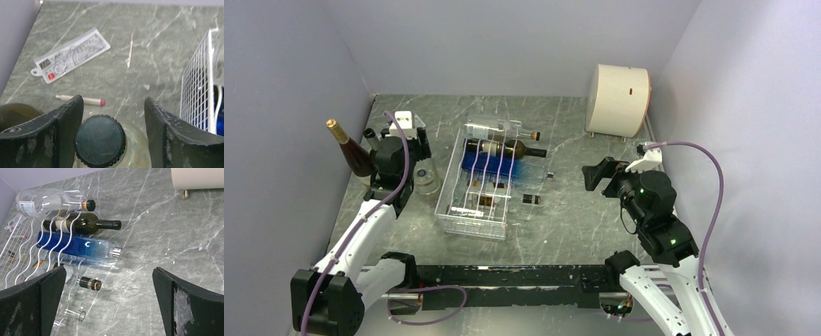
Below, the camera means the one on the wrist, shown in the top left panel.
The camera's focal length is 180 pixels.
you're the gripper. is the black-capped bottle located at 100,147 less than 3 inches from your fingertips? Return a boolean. true
